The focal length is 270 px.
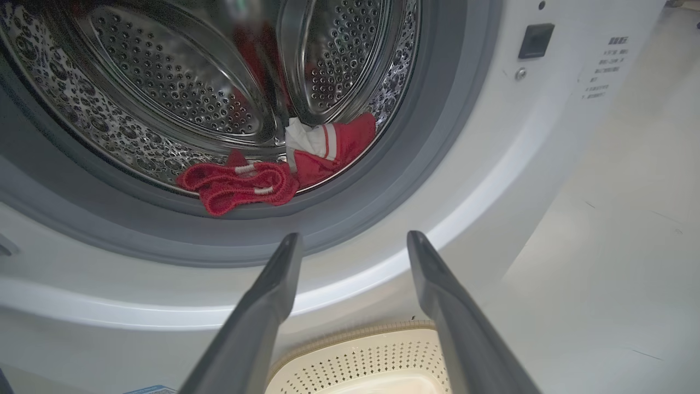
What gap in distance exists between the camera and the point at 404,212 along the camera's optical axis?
0.24 metres

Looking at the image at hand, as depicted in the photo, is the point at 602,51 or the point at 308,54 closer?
the point at 602,51

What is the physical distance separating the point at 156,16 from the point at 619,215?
3.196 feet

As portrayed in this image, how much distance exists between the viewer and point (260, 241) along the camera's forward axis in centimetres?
22.7

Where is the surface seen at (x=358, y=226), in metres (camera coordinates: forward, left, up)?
(0.235, -0.009, -0.030)

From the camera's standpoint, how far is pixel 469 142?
20.6cm

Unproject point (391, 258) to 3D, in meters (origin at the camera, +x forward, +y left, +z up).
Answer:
(0.280, -0.045, -0.068)

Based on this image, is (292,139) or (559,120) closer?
(559,120)

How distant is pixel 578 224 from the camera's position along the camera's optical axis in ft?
1.94

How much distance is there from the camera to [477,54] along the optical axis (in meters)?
0.15

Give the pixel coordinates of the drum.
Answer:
(181, 81)

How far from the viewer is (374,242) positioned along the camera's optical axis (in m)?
0.26

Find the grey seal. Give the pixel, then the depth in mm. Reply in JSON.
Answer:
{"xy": [136, 229], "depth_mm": 183}

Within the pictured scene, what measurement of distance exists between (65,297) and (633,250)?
0.88 m

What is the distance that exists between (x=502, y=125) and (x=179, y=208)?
0.880 feet

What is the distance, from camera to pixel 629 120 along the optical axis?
0.89m

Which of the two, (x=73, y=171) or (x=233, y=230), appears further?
(x=233, y=230)

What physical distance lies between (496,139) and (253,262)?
0.732 feet

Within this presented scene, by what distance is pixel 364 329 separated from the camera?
0.33 meters
